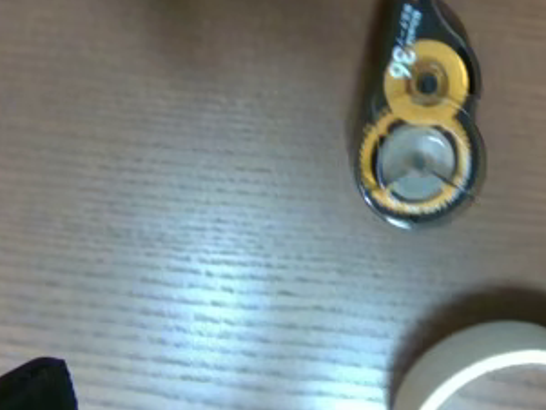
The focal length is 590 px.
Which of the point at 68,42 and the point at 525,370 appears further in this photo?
the point at 525,370

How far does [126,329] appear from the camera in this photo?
9.16 inches

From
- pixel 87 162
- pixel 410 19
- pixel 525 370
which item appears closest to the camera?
pixel 410 19

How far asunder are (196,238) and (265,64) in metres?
0.068

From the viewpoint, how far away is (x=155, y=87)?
8.18 inches

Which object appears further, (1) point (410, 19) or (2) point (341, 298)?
(2) point (341, 298)

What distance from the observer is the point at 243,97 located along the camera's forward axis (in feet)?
0.682

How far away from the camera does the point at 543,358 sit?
0.208 metres

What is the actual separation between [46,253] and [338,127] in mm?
115

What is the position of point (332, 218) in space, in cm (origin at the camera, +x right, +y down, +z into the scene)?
(2.3, 0.5, 22.0)

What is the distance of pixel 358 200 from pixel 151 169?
2.97 inches

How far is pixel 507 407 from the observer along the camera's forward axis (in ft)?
0.791

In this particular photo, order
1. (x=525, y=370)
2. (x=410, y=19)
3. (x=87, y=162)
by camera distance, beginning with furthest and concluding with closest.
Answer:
(x=525, y=370) → (x=87, y=162) → (x=410, y=19)

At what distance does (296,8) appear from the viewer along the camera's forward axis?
199 millimetres

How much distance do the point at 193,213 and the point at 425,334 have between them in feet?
0.338

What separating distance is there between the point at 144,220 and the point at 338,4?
103 mm

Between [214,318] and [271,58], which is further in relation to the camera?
[214,318]

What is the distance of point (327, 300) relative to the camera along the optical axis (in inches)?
9.00

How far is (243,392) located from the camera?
0.240 metres

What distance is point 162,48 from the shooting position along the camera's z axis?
0.669 feet

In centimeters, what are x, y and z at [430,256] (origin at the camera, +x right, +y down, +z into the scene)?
(6.1, 2.0, 22.3)

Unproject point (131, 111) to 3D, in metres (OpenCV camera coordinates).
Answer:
(-0.048, -0.033, 0.210)
